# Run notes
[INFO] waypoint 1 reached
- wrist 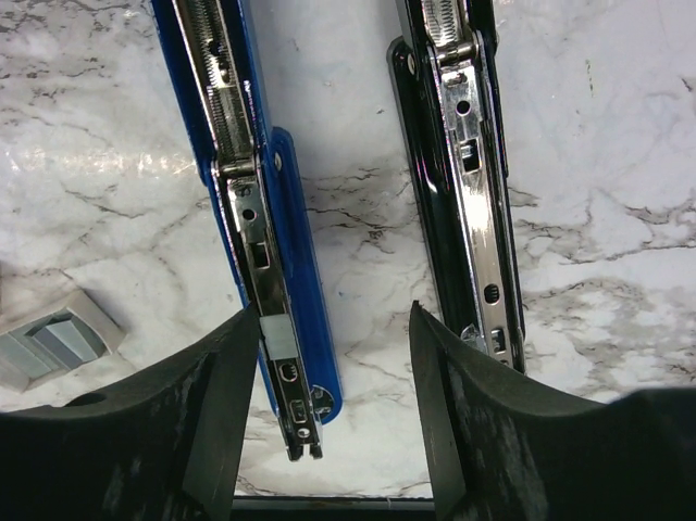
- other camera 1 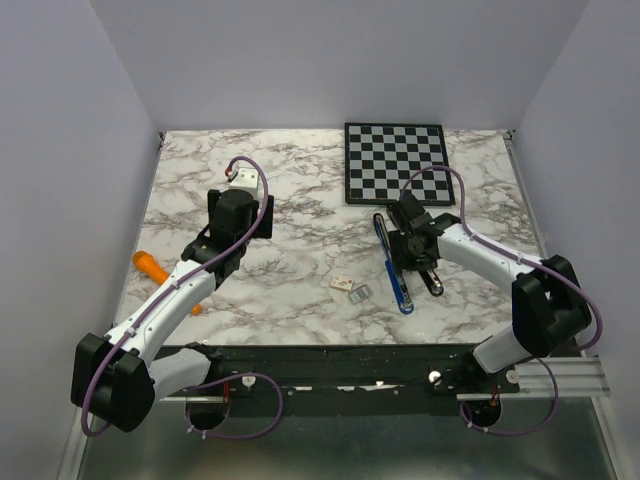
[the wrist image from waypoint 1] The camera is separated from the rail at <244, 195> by 138 mm.
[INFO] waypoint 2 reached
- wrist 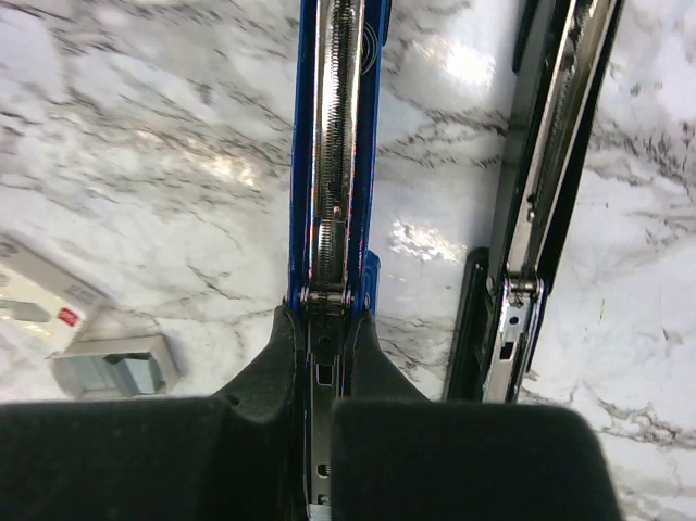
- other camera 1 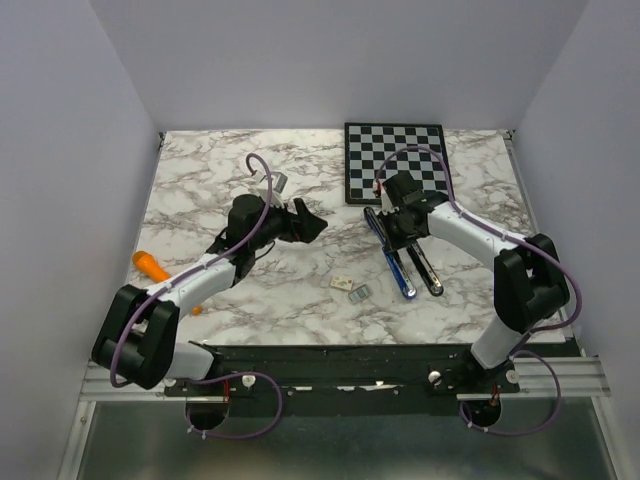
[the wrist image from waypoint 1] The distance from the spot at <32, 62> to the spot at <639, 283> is 258 mm.
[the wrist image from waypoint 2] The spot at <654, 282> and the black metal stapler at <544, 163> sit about 98 mm from each other.
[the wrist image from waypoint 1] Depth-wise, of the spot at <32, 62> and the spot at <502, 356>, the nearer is the spot at <32, 62>.
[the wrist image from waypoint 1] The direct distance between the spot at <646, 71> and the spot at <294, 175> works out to 131 mm.
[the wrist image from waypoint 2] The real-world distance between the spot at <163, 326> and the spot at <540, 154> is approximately 188 mm.
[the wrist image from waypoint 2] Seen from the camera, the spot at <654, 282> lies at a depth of 196 mm.
